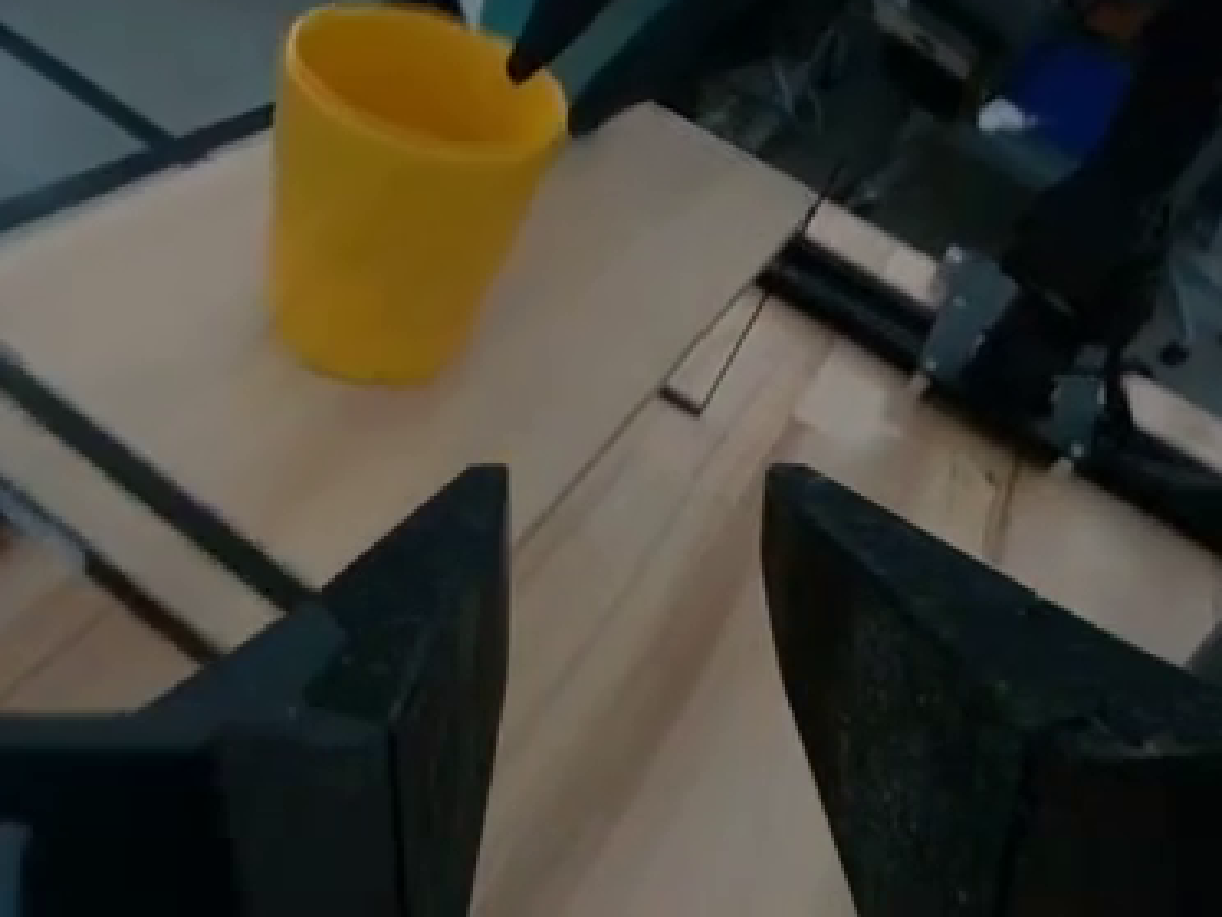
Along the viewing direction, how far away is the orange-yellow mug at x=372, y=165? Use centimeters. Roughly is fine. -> 29 cm
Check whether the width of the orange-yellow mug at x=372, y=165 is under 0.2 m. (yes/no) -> yes
